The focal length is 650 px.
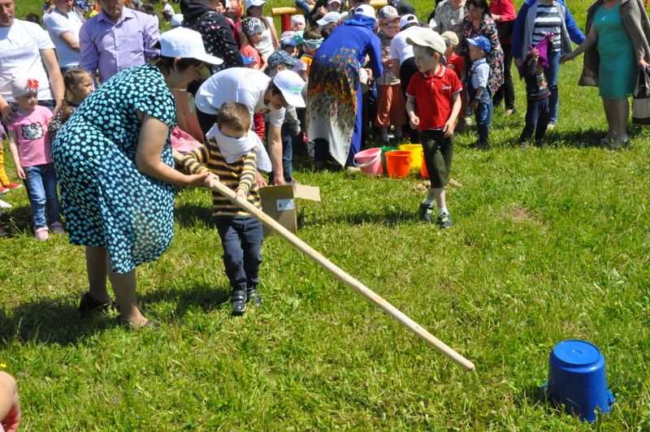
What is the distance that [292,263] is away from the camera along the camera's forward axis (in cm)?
526

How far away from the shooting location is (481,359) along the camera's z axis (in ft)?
12.7

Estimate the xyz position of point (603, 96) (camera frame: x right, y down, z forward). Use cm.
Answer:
(350, -151, 819)

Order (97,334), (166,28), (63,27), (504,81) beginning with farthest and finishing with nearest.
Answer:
(166,28)
(504,81)
(63,27)
(97,334)

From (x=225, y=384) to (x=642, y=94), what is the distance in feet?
21.5

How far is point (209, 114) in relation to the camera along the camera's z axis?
5.97 m

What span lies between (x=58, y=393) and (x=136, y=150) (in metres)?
1.49

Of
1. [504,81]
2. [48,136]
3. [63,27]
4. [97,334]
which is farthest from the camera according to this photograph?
[504,81]

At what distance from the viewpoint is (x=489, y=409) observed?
3.46m

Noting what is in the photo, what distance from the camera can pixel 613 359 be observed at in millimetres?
3740

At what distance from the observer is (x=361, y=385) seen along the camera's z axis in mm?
3744

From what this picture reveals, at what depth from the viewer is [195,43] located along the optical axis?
3.75 m

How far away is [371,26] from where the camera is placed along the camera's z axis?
778 cm

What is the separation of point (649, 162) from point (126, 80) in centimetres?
586

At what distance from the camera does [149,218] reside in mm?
3943

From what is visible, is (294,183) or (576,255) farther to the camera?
(294,183)

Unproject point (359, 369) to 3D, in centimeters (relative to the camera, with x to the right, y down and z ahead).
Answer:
(21, 91, 387)

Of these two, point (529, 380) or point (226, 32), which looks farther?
point (226, 32)

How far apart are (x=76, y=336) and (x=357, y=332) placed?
1.88 metres

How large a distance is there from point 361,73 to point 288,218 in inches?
100

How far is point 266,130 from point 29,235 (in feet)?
9.95

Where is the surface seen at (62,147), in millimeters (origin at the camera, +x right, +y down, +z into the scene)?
(-1533, -400, 3801)
